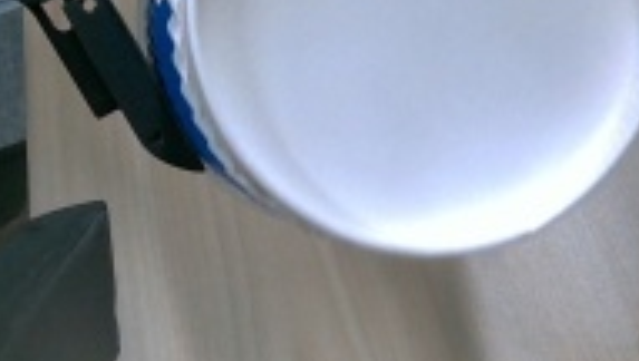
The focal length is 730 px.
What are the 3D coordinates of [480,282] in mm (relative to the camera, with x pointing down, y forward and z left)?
(26, 181, -40)

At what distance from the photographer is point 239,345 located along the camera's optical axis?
18.6 centimetres

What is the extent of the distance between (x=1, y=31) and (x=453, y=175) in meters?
1.203

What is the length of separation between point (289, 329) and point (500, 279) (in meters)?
0.055

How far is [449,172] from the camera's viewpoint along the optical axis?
0.293 ft

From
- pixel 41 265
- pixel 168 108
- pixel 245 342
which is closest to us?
pixel 41 265

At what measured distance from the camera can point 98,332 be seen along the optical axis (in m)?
0.089

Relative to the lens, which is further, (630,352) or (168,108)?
(630,352)

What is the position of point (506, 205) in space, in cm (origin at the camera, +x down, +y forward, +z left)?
(0.3, 8.8, -2.3)

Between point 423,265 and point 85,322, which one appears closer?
point 85,322

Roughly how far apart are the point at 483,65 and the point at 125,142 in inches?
6.32

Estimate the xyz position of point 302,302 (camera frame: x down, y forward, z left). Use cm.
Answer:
(3.2, 18.8, 0.4)

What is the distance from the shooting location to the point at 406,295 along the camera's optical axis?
0.602 ft

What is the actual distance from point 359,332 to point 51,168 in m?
0.113

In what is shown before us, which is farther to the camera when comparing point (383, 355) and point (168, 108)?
point (383, 355)

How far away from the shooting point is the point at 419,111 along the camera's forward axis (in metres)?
0.088

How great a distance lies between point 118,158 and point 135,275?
0.041 metres

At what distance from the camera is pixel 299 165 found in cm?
8.6

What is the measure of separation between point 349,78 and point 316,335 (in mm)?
110

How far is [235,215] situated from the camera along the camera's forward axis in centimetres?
20.5

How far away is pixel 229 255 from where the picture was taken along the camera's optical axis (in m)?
0.200

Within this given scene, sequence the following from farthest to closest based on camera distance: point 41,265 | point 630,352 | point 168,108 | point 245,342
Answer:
point 245,342, point 630,352, point 168,108, point 41,265

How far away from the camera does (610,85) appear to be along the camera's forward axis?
9.0 cm
